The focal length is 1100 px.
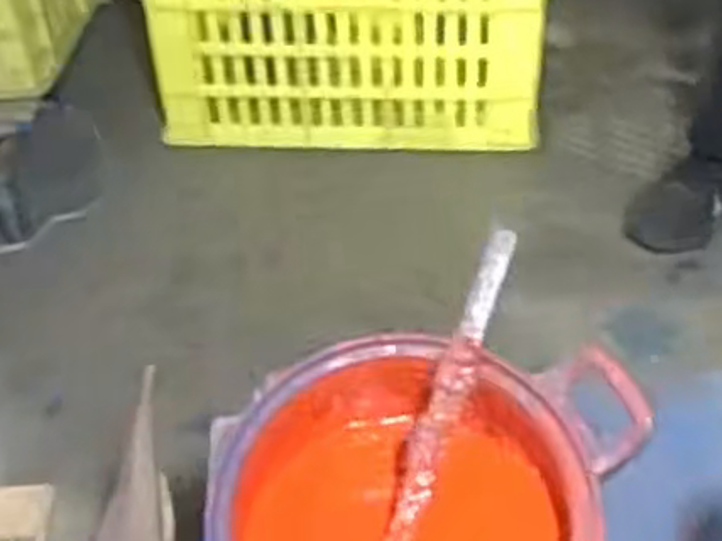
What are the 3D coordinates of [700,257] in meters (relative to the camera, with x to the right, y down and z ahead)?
(0.402, -0.016, 1.285)

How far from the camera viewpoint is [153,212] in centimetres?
138.7

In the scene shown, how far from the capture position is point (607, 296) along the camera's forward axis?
1.256 metres

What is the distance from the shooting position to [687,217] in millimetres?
1302

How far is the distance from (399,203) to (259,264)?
201 millimetres

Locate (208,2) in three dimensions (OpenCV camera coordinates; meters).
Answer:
(-0.189, -0.335, 1.357)

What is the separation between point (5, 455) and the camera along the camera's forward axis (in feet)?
3.677

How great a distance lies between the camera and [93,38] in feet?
5.168

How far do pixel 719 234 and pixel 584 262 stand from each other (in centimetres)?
17.3

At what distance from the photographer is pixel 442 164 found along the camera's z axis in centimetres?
144.6

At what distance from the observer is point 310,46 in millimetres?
1396

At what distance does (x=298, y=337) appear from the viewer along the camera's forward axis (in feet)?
4.065

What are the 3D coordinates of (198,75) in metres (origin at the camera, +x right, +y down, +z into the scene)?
(-0.211, -0.257, 1.434)

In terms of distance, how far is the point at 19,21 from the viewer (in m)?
1.269
